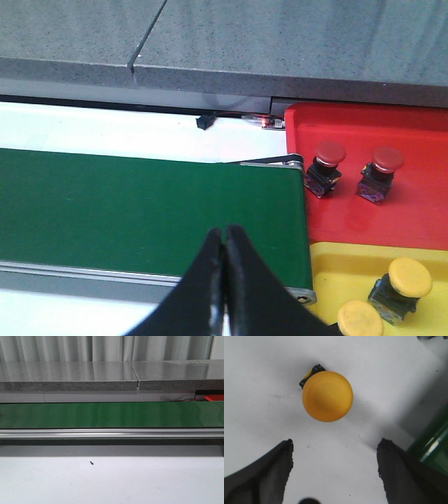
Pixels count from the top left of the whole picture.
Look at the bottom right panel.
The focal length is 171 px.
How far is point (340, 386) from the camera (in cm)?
12.3
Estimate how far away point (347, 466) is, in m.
0.233
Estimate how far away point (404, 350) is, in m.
0.200
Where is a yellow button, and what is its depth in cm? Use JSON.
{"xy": [327, 396], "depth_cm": 12.4}
